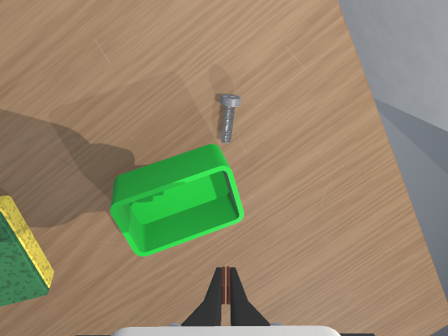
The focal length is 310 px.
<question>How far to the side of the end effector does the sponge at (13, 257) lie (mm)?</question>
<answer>158 mm to the left.</answer>
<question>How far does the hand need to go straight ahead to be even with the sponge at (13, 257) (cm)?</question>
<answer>6.0 cm.</answer>
